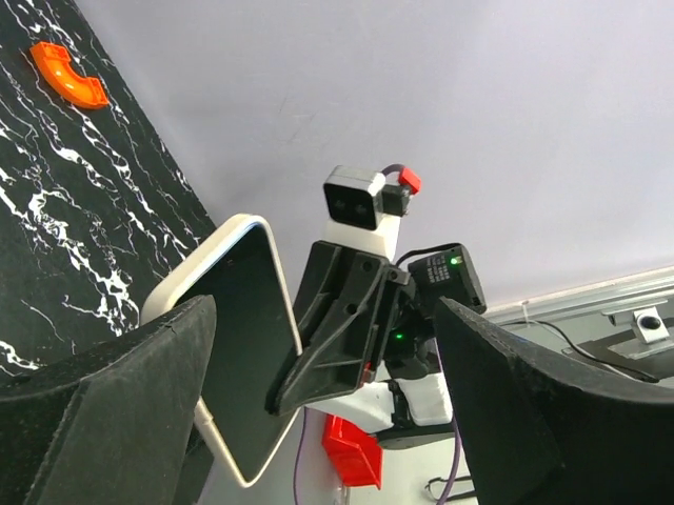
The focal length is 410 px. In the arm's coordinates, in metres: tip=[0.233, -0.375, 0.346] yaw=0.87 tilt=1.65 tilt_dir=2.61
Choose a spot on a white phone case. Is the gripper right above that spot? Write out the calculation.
White phone case: at (195, 265)
Spot straight below the gripper: left of the image
Error right in the image ≈ -0.023 m (as if seen from straight overhead; perspective puts the point's pixel right of the landing spot)
Error up in the image ≈ 0.018 m
Image right, in the arm's axes = (cos(yaw), sin(yaw)) = (cos(0.87), sin(0.87)) = (0.645, 0.764)
Image up, in the arm's axes = (-sin(yaw), cos(yaw)) = (-0.764, 0.645)
Move = error right × image right + error up × image up = -0.023 × (0.645, 0.764) + 0.018 × (-0.764, 0.645) = (-0.029, -0.006) m
Target = tip + move = (0.233, -0.375) + (-0.029, -0.006) = (0.204, -0.381) m
Distance to move = √((-0.029)² + (-0.006)²) = 0.030 m
Lined up (within 0.02 m)? 0.030 ≥ 0.02, so no
